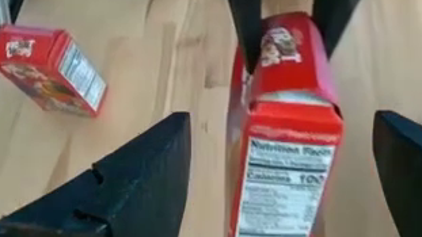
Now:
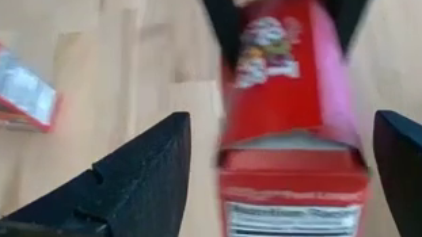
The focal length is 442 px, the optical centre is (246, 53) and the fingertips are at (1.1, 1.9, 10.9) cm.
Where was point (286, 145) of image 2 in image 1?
[292, 99]
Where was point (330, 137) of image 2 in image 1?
[321, 96]
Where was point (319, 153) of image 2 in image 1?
[313, 106]
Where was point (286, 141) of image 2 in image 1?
[292, 96]
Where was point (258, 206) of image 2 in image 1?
[269, 142]
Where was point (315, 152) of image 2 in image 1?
[310, 105]
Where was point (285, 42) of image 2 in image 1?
[292, 43]
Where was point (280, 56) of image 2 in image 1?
[289, 50]
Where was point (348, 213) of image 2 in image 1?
[326, 152]
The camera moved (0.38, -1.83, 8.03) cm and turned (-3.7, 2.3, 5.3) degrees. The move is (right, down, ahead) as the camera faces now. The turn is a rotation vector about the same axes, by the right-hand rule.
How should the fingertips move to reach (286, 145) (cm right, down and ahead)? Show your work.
Match in image 1: (292, 99)
Lens distortion: small
With the camera's turn undone = (292, 99) rotated by (3.7, -2.3, -5.3) degrees = (277, 67)
Shift in y = 67 - 145 = -78 px
Pixels from centre = 67 - 53 = 14 px
Depth = (focal length * move down - pixels from centre * move ahead) / shift = (442 * (-1.83) - 14 * 8.03) / (-78) = (-808.86 - 112.42) / (-78) = -921.28 / (-78) = 11.8 cm
Right of the camera = (x - centre x) * depth / focal length = (286 - 246) * 11.8 / 442 = 1.1 cm
Down from the camera = (y - centre y) * depth / focal length = (145 - 53) * 11.8 / 442 = 2.5 cm
Offset = (right, down, depth) - fingertips = (1.1, 2.5, 11.8) - (1.1, 1.9, 10.9) = (0.0, 0.6, 0.9) cm
Is that point where the fingertips would close? maybe
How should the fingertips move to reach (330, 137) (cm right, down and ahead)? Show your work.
Match in image 1: (321, 96)
Lens distortion: small
With the camera's turn undone = (321, 96) rotated by (3.7, -2.3, -5.3) degrees = (305, 61)
Shift in y = 61 - 137 = -76 px
Pixels from centre = 61 - 53 = 8 px
Depth = (focal length * move down - pixels from centre * move ahead) / shift = (442 * (-1.83) - 8 * 8.03) / (-76) = (-808.86 - 64.24) / (-76) = -873.1 / (-76) = 11.5 cm
Right of the camera = (x - centre x) * depth / focal length = (330 - 246) * 11.5 / 442 = 2.2 cm
Down from the camera = (y - centre y) * depth / focal length = (137 - 53) * 11.5 / 442 = 2.2 cm
Offset = (right, down, depth) - fingertips = (2.2, 2.2, 11.5) - (1.1, 1.9, 10.9) = (1.1, 0.3, 0.6) cm
Is that point where the fingertips would close? yes
